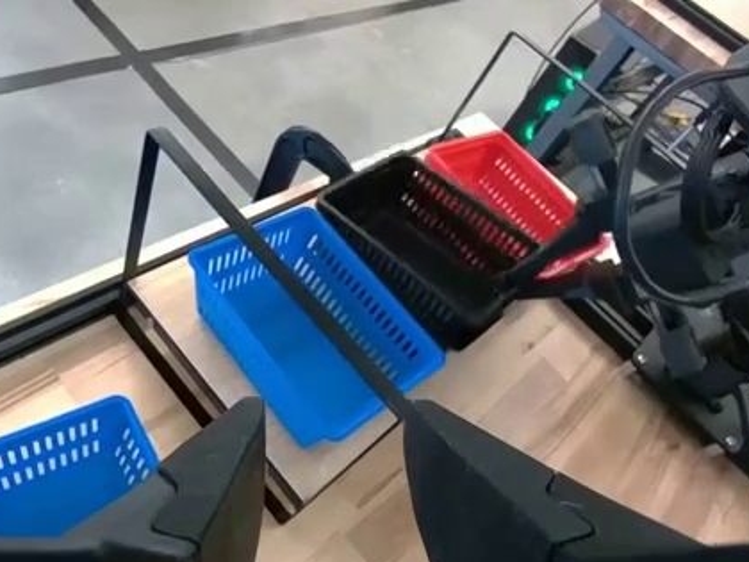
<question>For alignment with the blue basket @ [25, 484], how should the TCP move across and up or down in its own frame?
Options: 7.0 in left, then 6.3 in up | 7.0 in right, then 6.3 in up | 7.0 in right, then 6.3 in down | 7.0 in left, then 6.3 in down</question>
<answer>7.0 in left, then 6.3 in down</answer>
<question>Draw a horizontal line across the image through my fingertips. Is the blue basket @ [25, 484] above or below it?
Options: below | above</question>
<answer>below</answer>
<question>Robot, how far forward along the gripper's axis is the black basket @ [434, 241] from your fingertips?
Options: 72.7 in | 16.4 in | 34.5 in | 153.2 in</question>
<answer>16.4 in</answer>
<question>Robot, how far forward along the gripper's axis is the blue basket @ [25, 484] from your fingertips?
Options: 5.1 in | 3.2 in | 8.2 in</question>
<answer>8.2 in</answer>
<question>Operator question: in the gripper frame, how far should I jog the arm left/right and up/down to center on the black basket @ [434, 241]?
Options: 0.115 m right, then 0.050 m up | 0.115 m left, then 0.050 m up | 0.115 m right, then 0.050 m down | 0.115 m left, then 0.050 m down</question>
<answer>0.115 m right, then 0.050 m down</answer>
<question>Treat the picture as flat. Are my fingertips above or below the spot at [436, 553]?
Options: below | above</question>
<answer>above</answer>
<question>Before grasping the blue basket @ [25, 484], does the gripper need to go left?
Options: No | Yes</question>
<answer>Yes</answer>
